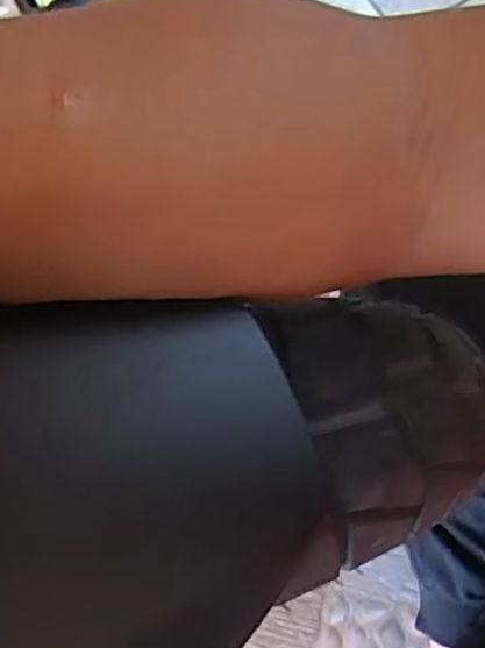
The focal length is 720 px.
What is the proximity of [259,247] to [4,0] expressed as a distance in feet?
2.915

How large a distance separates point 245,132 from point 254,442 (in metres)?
0.087

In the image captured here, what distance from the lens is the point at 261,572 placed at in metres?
0.202

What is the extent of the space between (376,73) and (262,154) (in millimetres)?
53

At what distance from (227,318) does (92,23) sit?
84 millimetres

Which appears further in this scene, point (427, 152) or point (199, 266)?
point (427, 152)

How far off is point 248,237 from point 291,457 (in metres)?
0.068

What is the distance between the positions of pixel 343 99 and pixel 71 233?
93mm

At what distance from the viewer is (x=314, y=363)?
23.4 cm

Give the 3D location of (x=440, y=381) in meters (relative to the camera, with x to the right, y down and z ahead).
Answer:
(0.075, 0.022, 0.272)

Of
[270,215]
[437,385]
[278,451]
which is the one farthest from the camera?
[437,385]

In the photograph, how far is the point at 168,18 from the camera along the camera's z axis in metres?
0.201

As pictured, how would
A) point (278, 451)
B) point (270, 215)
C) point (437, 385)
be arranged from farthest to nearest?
point (437, 385) → point (278, 451) → point (270, 215)

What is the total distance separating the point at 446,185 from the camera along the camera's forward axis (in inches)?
8.71

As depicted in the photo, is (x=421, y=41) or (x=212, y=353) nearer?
(x=212, y=353)

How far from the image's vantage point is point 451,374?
0.283m

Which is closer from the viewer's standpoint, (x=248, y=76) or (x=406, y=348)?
(x=248, y=76)

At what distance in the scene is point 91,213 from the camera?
0.170 meters

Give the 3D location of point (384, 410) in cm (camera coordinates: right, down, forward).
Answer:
(4.7, 2.9, 24.0)

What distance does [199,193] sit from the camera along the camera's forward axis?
17.8cm

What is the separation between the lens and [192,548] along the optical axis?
209 mm

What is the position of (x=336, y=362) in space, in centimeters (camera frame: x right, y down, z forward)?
(3.1, 1.3, 24.0)

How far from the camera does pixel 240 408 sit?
20.9 cm
